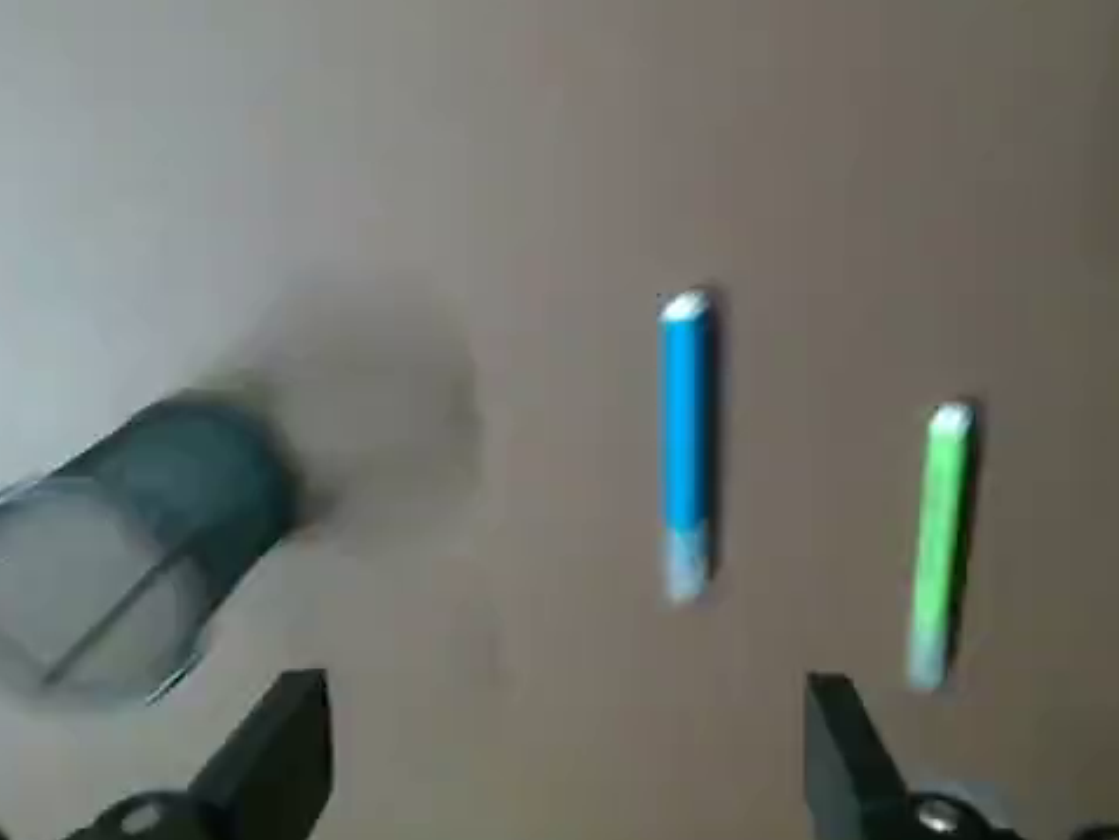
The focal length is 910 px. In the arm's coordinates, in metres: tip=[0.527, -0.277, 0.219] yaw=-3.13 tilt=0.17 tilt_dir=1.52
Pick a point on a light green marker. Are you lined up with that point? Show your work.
Light green marker: at (951, 428)
Spot straight below the gripper: (607, 355)
Offset right in the image ≈ 0.138 m
Offset up in the image ≈ -0.030 m
Image right, in the arm's axes = (cos(yaw), sin(yaw)) = (cos(-3.13), sin(-3.13)) = (-1.000, -0.012)
Image up, in the arm's axes = (-sin(yaw), cos(yaw)) = (0.012, -1.000)
Move = offset right * image right + offset up * image up = 0.138 * (-1.000, -0.012) + (-0.030) * (0.012, -1.000) = (-0.138, 0.028) m
Target = tip + move = (0.527, -0.277) + (-0.138, 0.028) = (0.389, -0.249) m
Distance to move = sqrt((-0.138)^2 + 0.028^2) = 0.141 m
Lined up (within 0.02 m)? 0.141 >= 0.02, so no
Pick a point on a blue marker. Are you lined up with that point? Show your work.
Blue marker: at (690, 310)
Spot straight below the gripper: (607, 355)
Offset right in the image ≈ 0.033 m
Offset up in the image ≈ 0.020 m
Image right, in the arm's axes = (cos(yaw), sin(yaw)) = (cos(-3.13), sin(-3.13)) = (-1.000, -0.012)
Image up, in the arm's axes = (-sin(yaw), cos(yaw)) = (0.012, -1.000)
Move = offset right * image right + offset up * image up = 0.033 * (-1.000, -0.012) + 0.020 * (0.012, -1.000) = (-0.033, -0.020) m
Target = tip + move = (0.527, -0.277) + (-0.033, -0.020) = (0.494, -0.297) m
Distance to move = sqrt((-0.033)^2 + (-0.020)^2) = 0.039 m
Lined up (within 0.02 m)? 0.039 >= 0.02, so no
